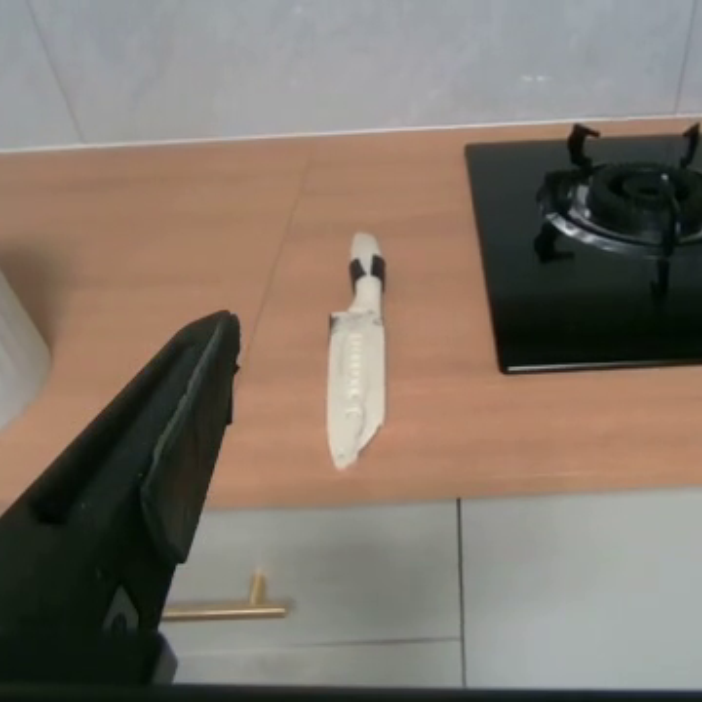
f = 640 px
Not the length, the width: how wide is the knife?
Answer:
4.3 centimetres
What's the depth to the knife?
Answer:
46.4 centimetres
